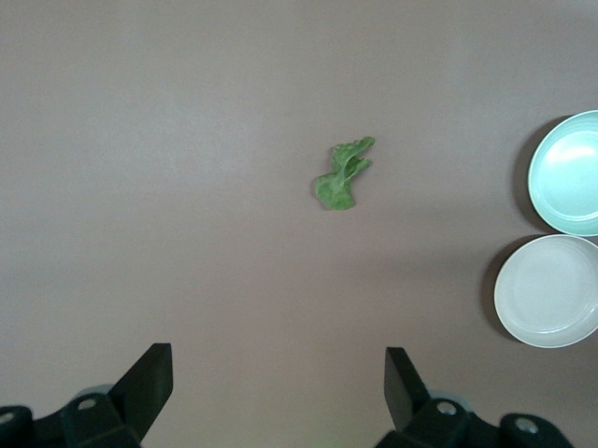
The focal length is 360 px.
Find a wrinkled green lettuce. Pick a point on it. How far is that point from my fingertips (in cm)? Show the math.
Where the fingertips would meet: at (279, 364), depth ≈ 16.4 cm
Wrinkled green lettuce: at (341, 175), depth ≈ 56.9 cm
Forward = object depth - fingertip depth = 56.9 - 16.4 = 40.5 cm
Right of the fingertips ≈ 7.2 cm
Down from the fingertips ≈ -14.5 cm
Total distance = √(forward² + right² + down²) = √(40.5² + 7.2² + (-14.5)²) = 43.6 cm
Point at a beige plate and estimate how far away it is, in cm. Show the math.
Position in the image: (548, 290)
Edge pixels: (545, 236), (545, 347)
Size in the image = 347 - 236 = 111 px
Actual size ≈ 19.5 cm
Depth = focal length · actual size / size in the image = 360 · 19.5 / 111 = 63.2 cm
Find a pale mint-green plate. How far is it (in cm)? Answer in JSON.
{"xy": [570, 173], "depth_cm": 58.6}
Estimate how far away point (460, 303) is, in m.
0.634
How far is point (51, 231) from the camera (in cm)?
63.5
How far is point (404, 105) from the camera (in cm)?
58.5
